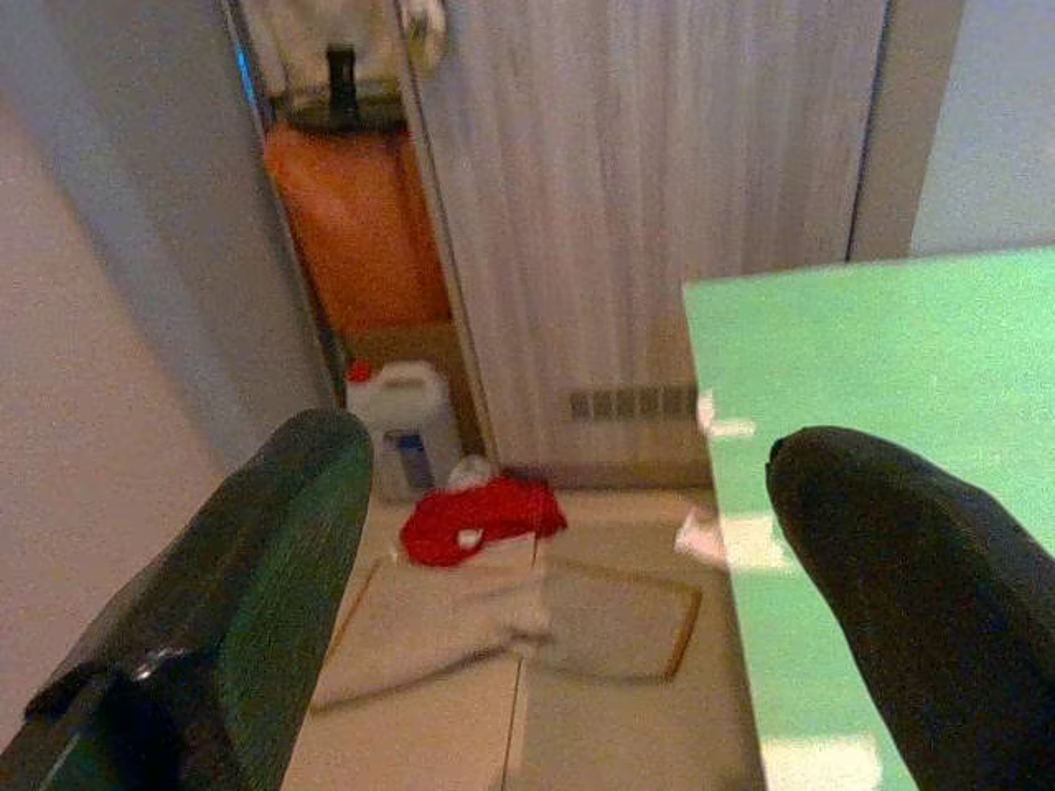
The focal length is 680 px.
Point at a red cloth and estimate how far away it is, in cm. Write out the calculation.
Pixel: (506, 506)
Endpoints: (403, 541), (553, 495)
Apparent size = √((553 - 403)² + (541 - 495)²) = 157 px
True size ≈ 25.3 cm
Depth = focal length · true size / apparent size = 680 · 25.3 / 157 = 109.6 cm
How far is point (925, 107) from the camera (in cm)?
63.2
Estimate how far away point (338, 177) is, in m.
0.96
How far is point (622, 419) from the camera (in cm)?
103.5
